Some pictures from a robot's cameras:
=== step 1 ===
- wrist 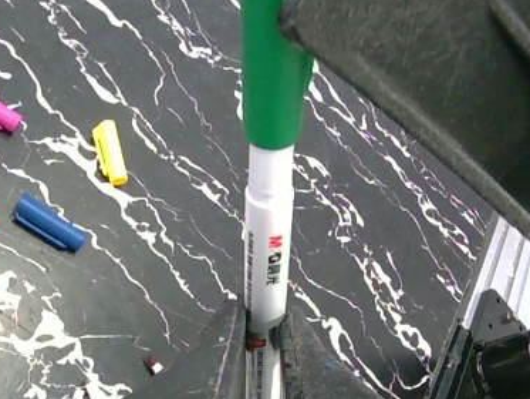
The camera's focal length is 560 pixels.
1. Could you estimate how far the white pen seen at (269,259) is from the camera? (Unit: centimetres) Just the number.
12.3
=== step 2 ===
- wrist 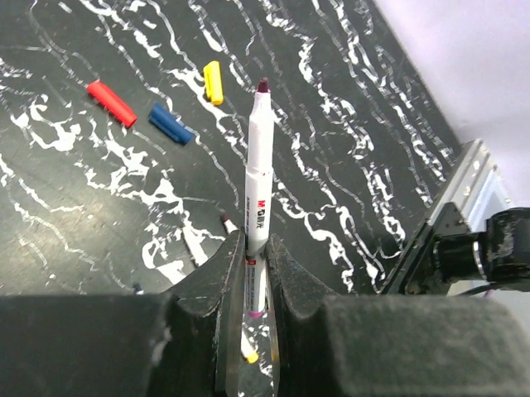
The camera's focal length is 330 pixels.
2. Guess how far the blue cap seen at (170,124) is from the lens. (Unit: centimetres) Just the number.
28.0
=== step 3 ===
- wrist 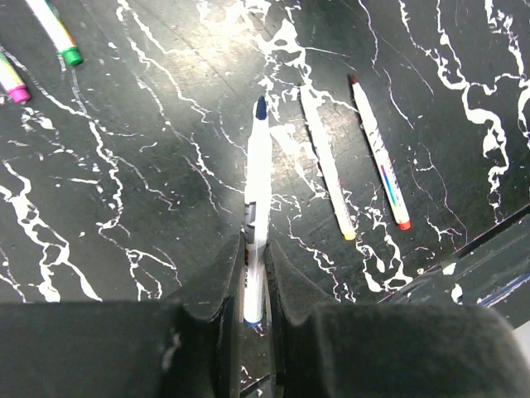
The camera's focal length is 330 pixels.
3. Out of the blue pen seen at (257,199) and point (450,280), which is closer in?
blue pen seen at (257,199)
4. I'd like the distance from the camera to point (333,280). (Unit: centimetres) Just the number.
28.9
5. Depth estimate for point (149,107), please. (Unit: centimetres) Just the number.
22.4
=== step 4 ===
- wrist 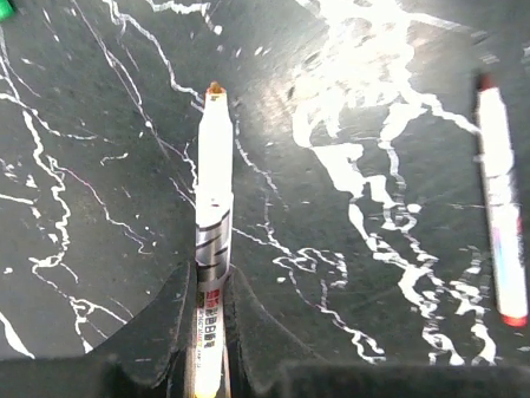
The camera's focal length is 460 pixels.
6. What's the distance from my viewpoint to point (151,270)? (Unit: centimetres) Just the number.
22.5
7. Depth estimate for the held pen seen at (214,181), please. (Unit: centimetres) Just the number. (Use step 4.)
11.7
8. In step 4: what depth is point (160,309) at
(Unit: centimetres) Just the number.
10.1
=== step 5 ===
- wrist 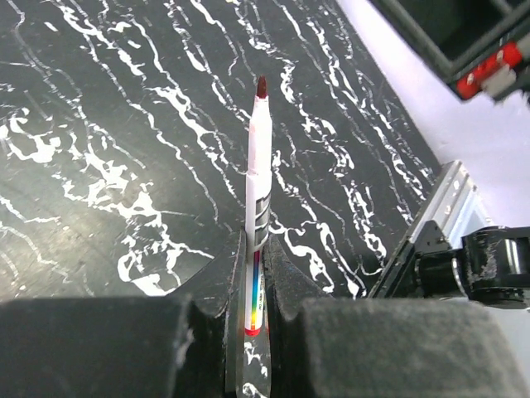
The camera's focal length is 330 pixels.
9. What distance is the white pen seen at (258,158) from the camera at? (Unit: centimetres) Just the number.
12.0
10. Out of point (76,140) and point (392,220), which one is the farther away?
point (392,220)
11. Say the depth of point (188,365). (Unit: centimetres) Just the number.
4.9
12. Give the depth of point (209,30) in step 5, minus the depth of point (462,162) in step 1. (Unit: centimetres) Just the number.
27.2
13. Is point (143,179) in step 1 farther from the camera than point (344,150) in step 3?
yes
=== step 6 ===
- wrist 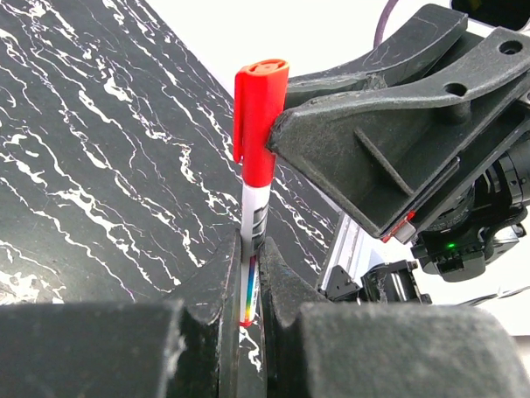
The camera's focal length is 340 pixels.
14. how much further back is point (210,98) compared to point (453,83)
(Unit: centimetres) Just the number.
47.7
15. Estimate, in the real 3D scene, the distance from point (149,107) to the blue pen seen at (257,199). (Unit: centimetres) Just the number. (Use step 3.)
14.5
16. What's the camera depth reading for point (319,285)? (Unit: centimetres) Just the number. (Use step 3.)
28.8
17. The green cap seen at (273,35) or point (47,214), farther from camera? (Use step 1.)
point (47,214)
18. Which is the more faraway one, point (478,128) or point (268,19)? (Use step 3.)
point (478,128)
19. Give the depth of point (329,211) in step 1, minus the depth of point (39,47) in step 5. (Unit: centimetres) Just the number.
20.8
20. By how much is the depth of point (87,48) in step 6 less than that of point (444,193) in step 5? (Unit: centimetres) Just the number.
10.0
